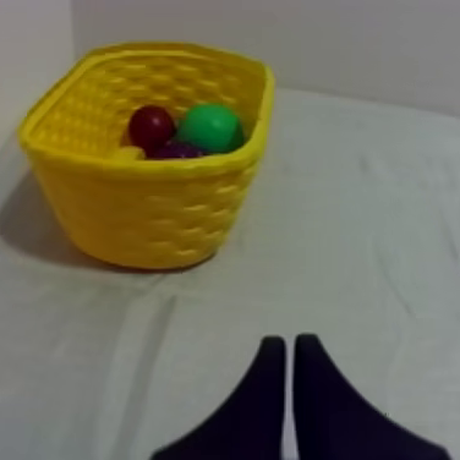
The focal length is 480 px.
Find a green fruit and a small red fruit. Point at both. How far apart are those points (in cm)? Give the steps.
Green fruit: pixel (209, 126), depth ≈ 41.8 cm
Small red fruit: pixel (151, 126), depth ≈ 44.6 cm
Difference in the image plane ≈ 6.4 cm
Depth difference = 44.6 - 41.8 = 2.8 cm
Straight-line distance = sqrt(difference in the image plane^2 + depth difference^2) = sqrt(6.4^2 + 2.8^2) = 7.0 cm
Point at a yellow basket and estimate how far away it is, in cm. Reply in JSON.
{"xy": [151, 214], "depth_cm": 30.7}
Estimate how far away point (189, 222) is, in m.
0.320
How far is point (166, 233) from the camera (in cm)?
32.3
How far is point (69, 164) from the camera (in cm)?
27.4
